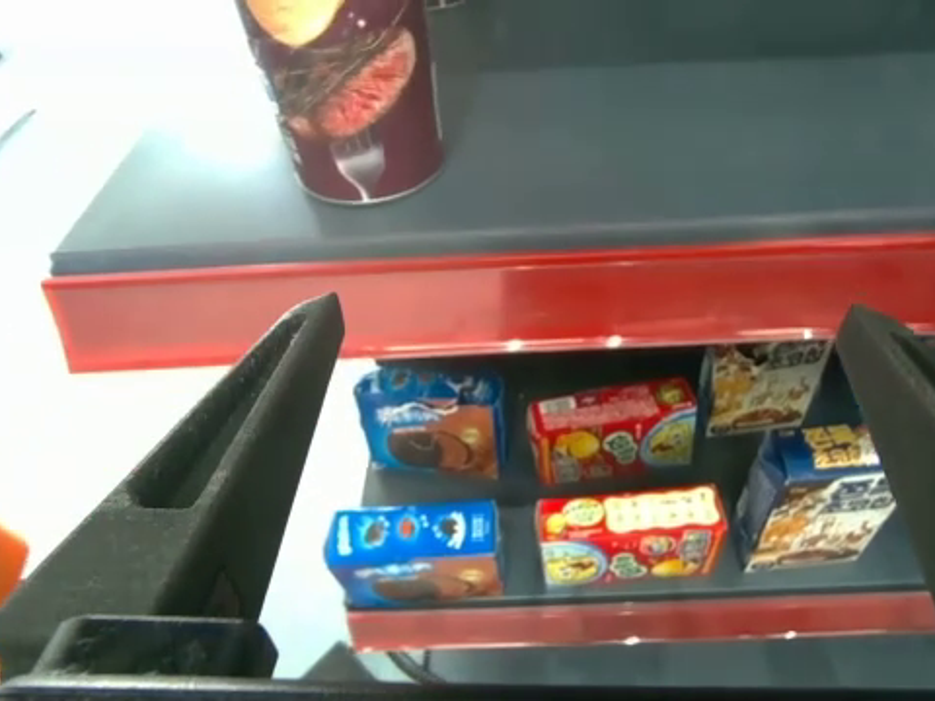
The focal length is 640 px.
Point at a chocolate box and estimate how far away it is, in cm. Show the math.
Location: (408, 553)
Opposite edges: (326, 560), (497, 550)
Size in the image = √((497 - 326)² + (560 - 550)²) = 171 px
Physical size ≈ 13.3 cm
Distance = focal length × physical size / size in the image = 640 × 13.3 / 171 = 49.8 cm
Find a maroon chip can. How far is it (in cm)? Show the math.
Location: (341, 49)
Opposite edges: (276, 104), (435, 87)
Size in the image = √((435 - 276)² + (104 - 87)²) = 160 px
Physical size ≈ 5.9 cm
Distance = focal length × physical size / size in the image = 640 × 5.9 / 160 = 23.6 cm
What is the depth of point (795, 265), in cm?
24.4
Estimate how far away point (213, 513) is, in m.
0.078
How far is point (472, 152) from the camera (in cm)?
28.1
